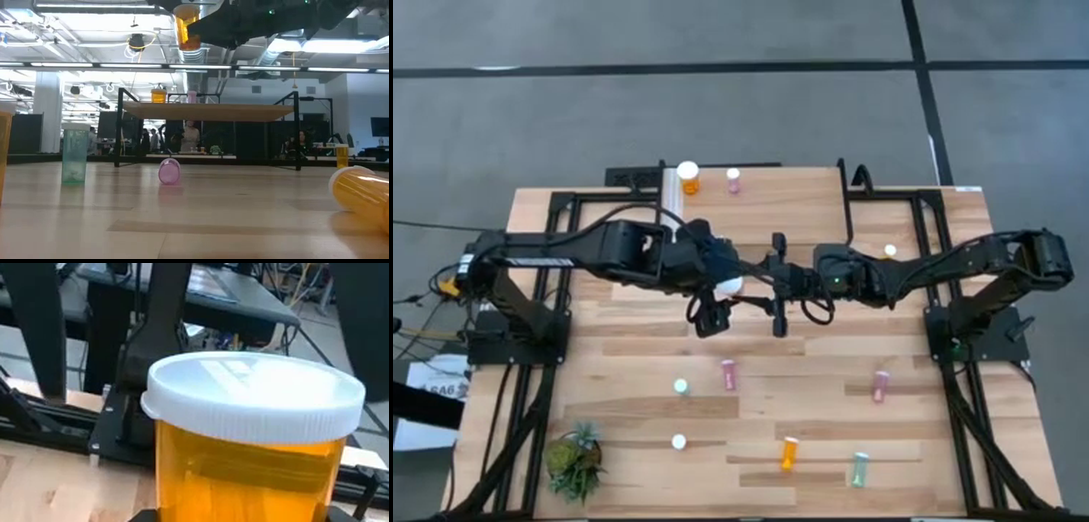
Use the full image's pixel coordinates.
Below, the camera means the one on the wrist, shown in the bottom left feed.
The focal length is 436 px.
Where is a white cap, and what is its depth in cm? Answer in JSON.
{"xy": [255, 396], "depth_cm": 8.2}
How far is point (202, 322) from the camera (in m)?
0.91
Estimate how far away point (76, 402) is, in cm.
65.5
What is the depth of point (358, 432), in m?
2.97
